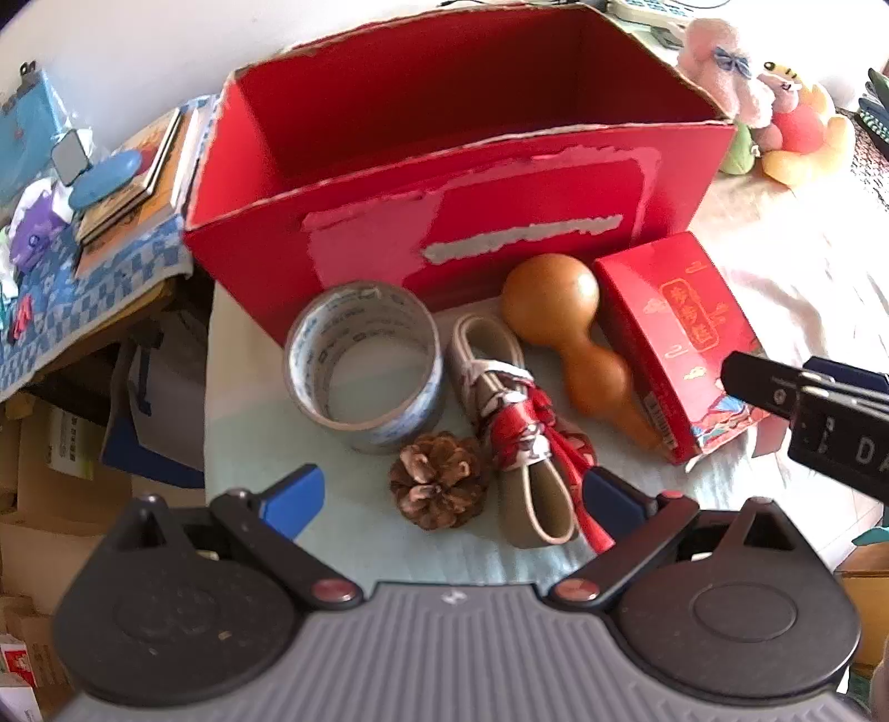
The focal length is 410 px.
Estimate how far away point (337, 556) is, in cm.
22.1
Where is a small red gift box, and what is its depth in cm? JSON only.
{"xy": [678, 339], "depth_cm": 20.9}
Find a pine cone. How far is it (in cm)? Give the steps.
Position in the image: (439, 481)
Endpoints: (389, 487), (490, 474)
Apparent size = sqrt((490 - 389)^2 + (487 - 474)^2) = 102 px
Real size ≈ 5.4 cm
Distance = focal length * real size / apparent size = 410 * 5.4 / 102 = 21.7 cm
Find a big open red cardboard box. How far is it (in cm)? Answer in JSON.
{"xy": [445, 184], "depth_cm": 17.2}
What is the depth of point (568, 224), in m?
0.220
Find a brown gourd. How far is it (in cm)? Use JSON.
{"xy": [573, 334], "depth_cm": 22.4}
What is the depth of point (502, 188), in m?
0.183
